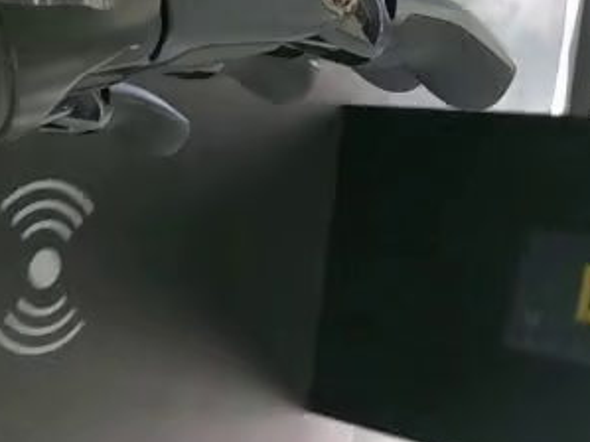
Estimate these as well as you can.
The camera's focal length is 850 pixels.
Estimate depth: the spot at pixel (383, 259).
About 39.7 centimetres.

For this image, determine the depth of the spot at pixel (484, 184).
I'd estimate 37.0 centimetres.

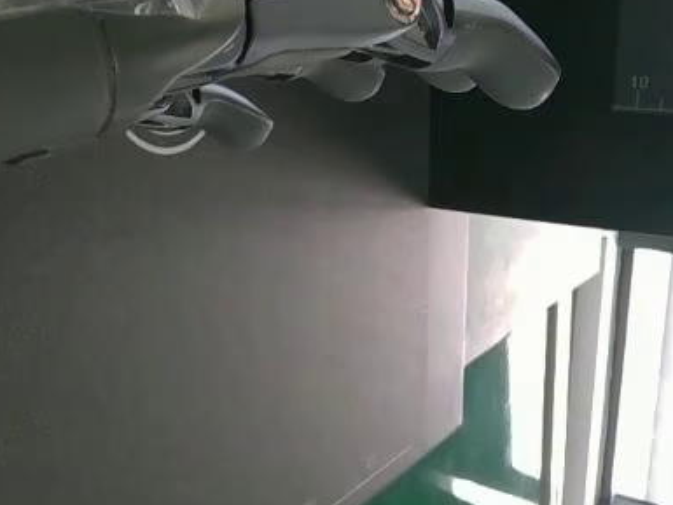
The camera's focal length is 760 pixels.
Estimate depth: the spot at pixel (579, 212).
About 35.5 centimetres.

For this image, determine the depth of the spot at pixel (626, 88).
I'd estimate 32.6 centimetres.

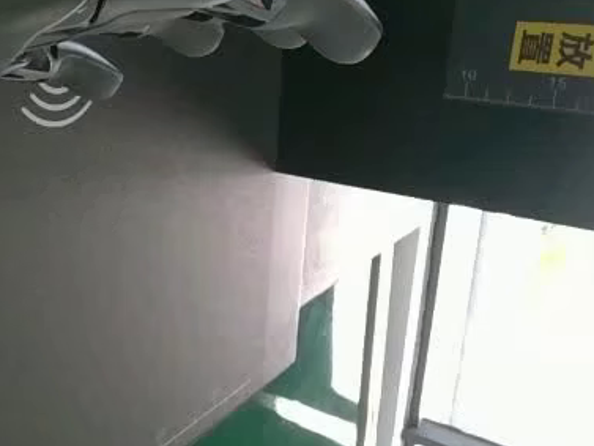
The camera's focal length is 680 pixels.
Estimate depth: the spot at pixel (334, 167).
About 39.6 centimetres.

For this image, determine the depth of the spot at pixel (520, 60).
I'd estimate 33.4 centimetres.

